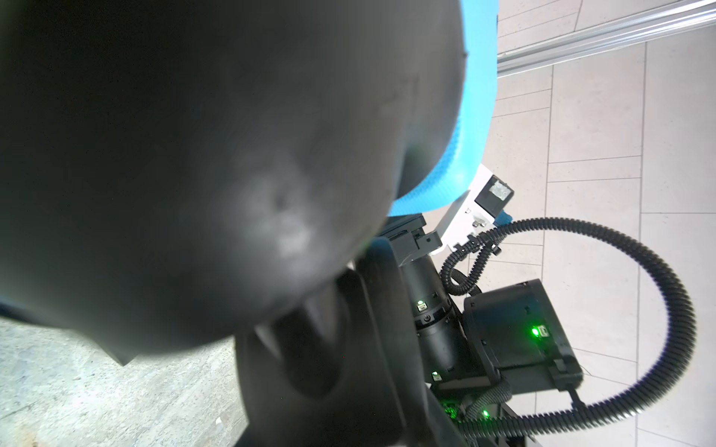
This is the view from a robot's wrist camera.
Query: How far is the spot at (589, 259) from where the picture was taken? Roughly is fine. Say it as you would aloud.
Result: Four hundred seventy-five millimetres
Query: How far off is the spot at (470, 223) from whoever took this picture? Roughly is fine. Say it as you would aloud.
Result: Two hundred forty-eight millimetres
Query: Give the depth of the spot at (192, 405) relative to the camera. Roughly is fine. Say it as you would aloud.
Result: Two hundred thirty-two millimetres
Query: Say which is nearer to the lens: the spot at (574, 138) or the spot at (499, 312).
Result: The spot at (499, 312)
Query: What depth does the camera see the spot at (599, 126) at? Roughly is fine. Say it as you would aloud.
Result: Four hundred eighty-four millimetres
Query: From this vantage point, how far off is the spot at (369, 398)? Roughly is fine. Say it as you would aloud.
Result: Sixty millimetres
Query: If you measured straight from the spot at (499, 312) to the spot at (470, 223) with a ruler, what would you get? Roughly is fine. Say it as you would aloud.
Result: Eighty-two millimetres
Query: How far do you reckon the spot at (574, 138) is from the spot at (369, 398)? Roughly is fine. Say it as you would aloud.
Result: Six hundred seventy-two millimetres
